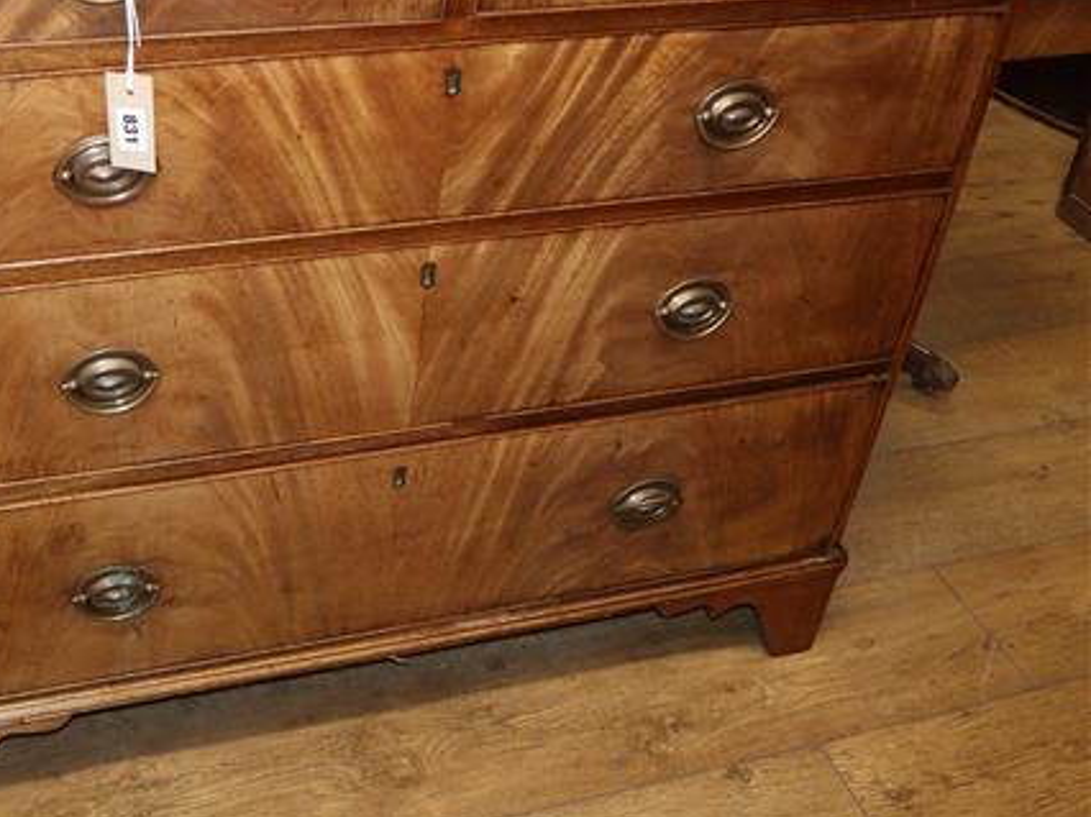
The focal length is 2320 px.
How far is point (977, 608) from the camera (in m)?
2.45
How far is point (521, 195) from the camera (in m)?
1.95
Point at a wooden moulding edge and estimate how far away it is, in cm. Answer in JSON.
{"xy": [349, 654], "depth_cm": 215.9}
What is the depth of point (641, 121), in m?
1.94
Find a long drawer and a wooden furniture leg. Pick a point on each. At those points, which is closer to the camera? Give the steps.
Long drawer: at (354, 139), depth ≈ 186.7 cm
Wooden furniture leg: at (777, 603), depth ≈ 232.7 cm
Comparison: 186.7 < 232.7
Answer: long drawer
